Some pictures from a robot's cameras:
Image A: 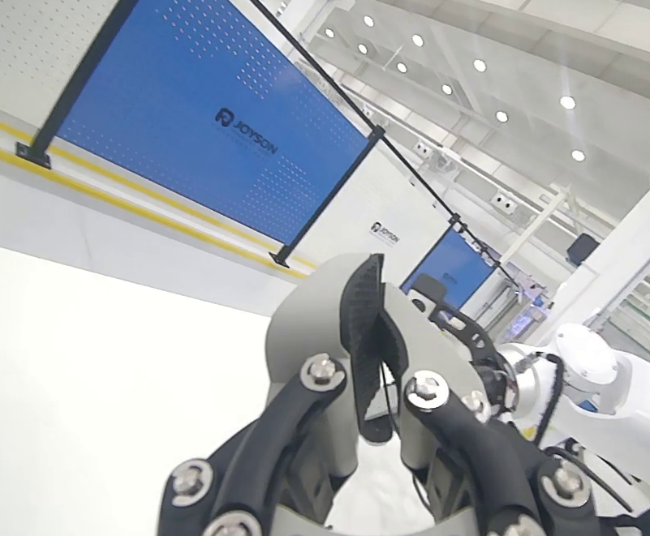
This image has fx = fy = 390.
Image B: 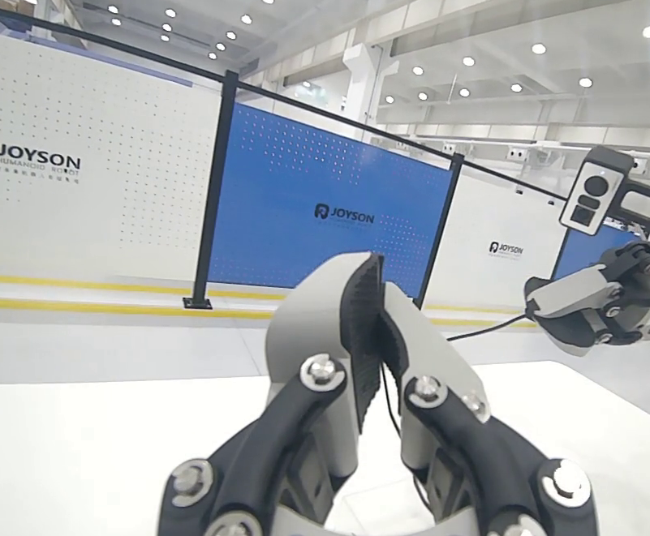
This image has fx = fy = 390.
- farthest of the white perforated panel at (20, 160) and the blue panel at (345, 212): The blue panel.
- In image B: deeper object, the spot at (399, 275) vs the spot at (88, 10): The spot at (88, 10).
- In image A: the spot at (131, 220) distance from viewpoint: 2.0 metres.
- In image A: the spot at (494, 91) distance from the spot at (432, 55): 1.1 metres.
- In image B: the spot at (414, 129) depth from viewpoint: 6.5 metres.
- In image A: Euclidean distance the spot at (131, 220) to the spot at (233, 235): 0.7 metres.
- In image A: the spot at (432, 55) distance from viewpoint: 5.9 metres.
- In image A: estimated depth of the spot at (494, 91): 5.4 metres.
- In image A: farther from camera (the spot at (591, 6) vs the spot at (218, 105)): The spot at (591, 6).
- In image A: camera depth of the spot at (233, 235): 2.6 metres.
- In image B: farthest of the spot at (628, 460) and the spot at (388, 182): The spot at (388, 182).
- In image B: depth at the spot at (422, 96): 6.4 metres.
